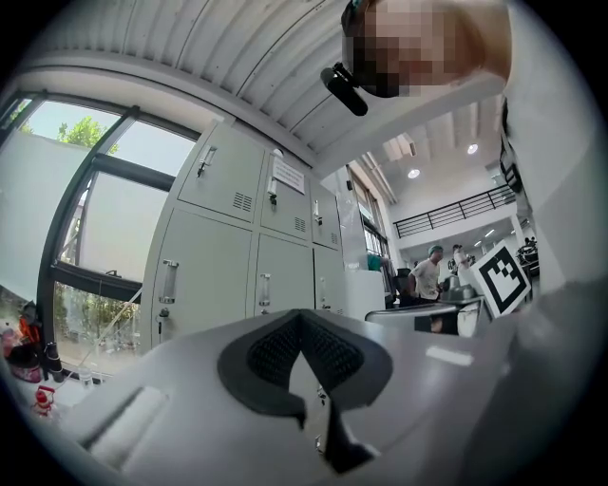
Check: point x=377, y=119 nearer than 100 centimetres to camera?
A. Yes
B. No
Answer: B. No
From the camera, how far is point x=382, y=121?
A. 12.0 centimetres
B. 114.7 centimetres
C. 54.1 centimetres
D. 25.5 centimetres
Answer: B. 114.7 centimetres
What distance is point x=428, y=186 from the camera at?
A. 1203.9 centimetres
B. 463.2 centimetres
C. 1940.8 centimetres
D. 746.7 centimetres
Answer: B. 463.2 centimetres
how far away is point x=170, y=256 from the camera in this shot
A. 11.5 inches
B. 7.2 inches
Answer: A. 11.5 inches
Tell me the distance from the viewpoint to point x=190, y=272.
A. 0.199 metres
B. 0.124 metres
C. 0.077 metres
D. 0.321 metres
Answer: D. 0.321 metres
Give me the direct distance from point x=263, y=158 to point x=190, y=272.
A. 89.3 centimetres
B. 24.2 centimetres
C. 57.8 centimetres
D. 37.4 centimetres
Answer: C. 57.8 centimetres
